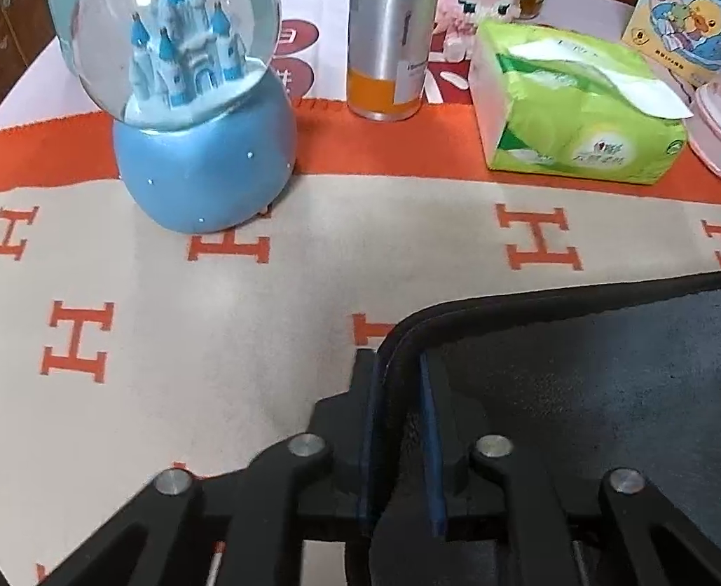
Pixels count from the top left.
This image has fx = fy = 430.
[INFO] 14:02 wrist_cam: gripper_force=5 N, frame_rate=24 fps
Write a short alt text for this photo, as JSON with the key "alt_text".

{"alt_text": "A gripper over a table covered with a cream cloth patterned with orange letter H shapes, with a blue snow globe, a can and a pack of tissues near the back."}

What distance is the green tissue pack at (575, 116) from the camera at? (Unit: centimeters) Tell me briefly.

About 20.7 centimetres from the camera.

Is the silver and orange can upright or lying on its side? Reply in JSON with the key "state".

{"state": "upright"}

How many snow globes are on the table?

There is one snow globe on the table.

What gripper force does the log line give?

5 N

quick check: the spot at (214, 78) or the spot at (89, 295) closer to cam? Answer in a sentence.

The spot at (214, 78) sits closer.

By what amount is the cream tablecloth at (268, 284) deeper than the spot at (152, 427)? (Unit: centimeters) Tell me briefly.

Estimated 3.5 centimetres.

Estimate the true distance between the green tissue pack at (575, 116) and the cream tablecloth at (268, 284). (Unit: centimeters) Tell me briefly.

Close to 19.4 centimetres.

